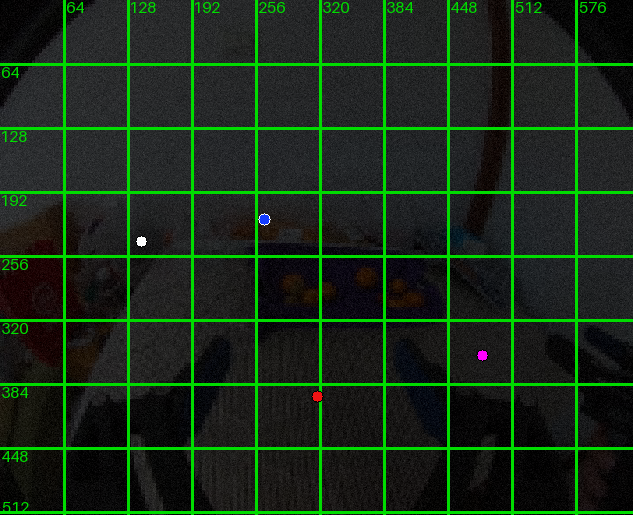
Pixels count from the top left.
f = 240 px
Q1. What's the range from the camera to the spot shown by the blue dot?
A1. 61.4 cm

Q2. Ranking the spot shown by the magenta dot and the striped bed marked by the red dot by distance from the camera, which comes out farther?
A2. the spot shown by the magenta dot

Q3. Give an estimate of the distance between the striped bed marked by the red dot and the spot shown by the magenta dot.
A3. 30.0 cm

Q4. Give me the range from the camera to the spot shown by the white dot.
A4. 53.5 cm

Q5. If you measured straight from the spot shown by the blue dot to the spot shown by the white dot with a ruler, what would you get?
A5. 35.1 cm

